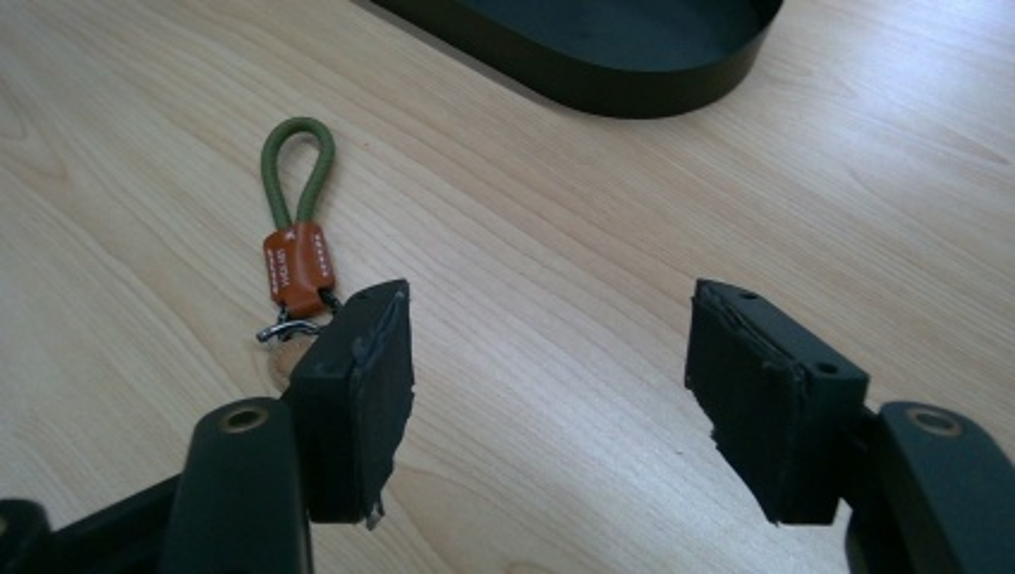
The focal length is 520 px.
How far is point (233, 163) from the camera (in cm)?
25.2
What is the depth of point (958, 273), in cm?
21.8
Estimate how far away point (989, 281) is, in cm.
21.7
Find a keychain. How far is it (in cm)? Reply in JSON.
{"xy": [298, 257], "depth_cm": 21.3}
